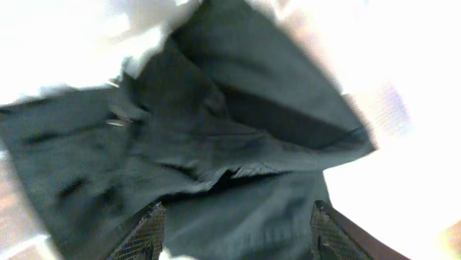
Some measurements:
Is the black garment located at (238,121) positioned less than 40cm from the arm's fingertips? (yes/no)
Answer:
Yes.
